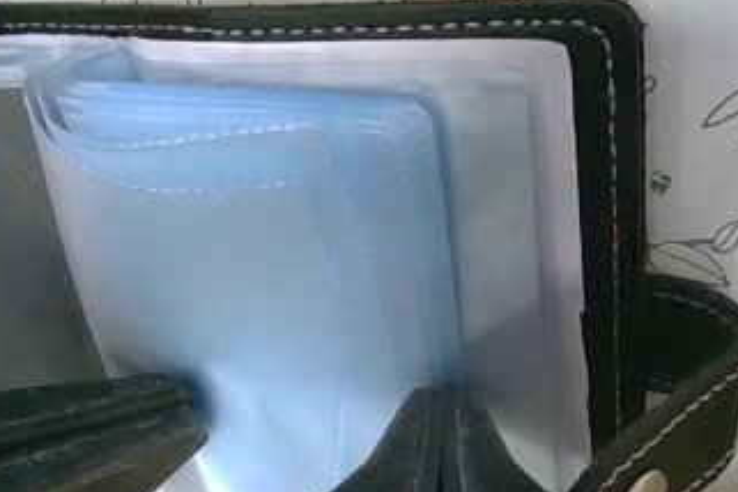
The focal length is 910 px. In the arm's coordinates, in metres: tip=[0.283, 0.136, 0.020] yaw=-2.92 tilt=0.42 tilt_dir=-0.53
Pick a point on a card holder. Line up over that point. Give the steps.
Card holder: at (667, 336)
Spot straight below the gripper: (458, 379)
Gap right in the image ≈ 0.033 m
Gap up in the image ≈ 0.019 m
Image right, in the arm's axes = (cos(yaw), sin(yaw)) = (cos(-2.92), sin(-2.92)) = (-0.976, -0.220)
Image up, in the arm's axes = (-sin(yaw), cos(yaw)) = (0.220, -0.976)
Move = gap right × image right + gap up × image up = 0.033 × (-0.976, -0.220) + 0.019 × (0.220, -0.976) = (-0.028, -0.026) m
Goal = tip + move = (0.283, 0.136) + (-0.028, -0.026) = (0.255, 0.110) m
Distance to move = √((-0.028)² + (-0.026)²) = 0.038 m
Lined up before moving (within 0.02 m)? 0.038 ≥ 0.02, so no
